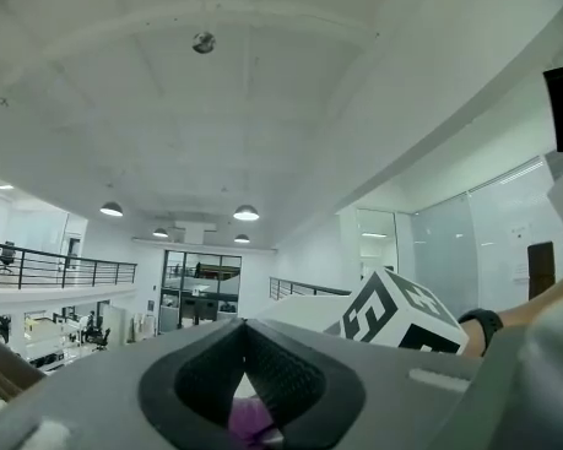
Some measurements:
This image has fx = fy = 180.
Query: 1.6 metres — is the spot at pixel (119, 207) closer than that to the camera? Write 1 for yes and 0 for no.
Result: 0
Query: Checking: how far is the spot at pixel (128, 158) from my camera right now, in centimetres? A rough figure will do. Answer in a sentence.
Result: From where the picture was taken, the spot at pixel (128, 158) is about 320 centimetres away.
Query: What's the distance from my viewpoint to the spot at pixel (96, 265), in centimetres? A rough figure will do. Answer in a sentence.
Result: The spot at pixel (96, 265) sits 372 centimetres from the camera.
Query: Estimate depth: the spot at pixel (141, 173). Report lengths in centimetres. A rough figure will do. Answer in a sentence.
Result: In camera coordinates, the spot at pixel (141, 173) has a depth of 379 centimetres.
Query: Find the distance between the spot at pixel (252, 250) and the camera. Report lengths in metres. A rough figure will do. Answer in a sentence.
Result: The estimated depth of the spot at pixel (252, 250) from the camera is 7.21 metres.
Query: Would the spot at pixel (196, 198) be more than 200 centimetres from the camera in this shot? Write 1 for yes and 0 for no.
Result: 1
